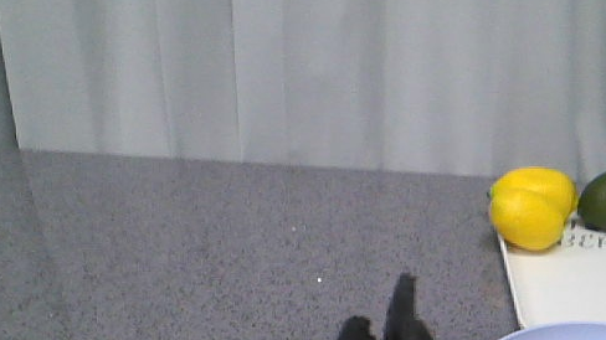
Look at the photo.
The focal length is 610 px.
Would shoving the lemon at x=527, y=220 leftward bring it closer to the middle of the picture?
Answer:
Yes
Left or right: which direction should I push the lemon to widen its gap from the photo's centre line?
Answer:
Right
